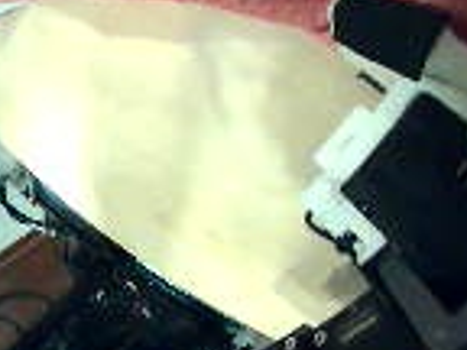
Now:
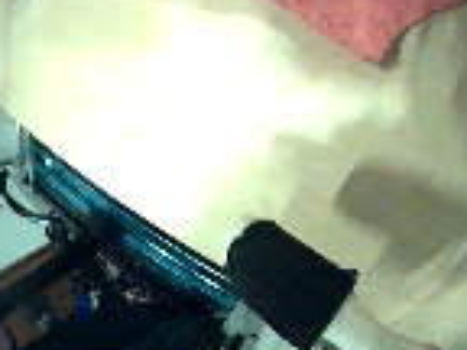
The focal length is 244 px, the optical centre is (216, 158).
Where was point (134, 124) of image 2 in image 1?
[163, 211]
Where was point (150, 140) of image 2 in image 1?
[182, 230]
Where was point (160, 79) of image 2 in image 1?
[196, 182]
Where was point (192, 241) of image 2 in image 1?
[220, 305]
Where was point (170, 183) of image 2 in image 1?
[202, 265]
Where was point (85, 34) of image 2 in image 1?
[95, 100]
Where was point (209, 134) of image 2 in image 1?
[248, 242]
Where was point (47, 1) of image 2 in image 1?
[36, 38]
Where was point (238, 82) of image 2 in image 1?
[286, 210]
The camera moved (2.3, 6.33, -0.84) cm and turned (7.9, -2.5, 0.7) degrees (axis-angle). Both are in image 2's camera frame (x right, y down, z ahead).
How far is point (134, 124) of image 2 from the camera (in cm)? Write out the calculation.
Same point in image 1: (163, 211)
Lens distortion: small
Without the rotation = (163, 211) rotated by (-7.9, 2.5, -0.7) degrees = (173, 248)
Shift in y = 248 - 124 = 124 px
Pixels from centre = 248 - 158 = 90 px
Depth = (focal length · move down - pixels from centre · move ahead) / shift = (244 · 6.33 - 90 · (-0.84)) / 124 = (1544.52 - (-75.6)) / 124 = 1620.12 / 124 = 13.1 cm
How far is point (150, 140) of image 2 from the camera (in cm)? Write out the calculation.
Same point in image 1: (182, 230)
Lens distortion: small
Without the rotation = (182, 230) rotated by (-7.9, 2.5, -0.7) degrees = (192, 268)
Shift in y = 268 - 140 = 128 px
Pixels from centre = 268 - 158 = 110 px
Depth = (focal length · move down - pixels from centre · move ahead) / shift = (244 · 6.33 - 110 · (-0.84)) / 128 = (1544.52 - (-92.4)) / 128 = 1636.92 / 128 = 12.8 cm
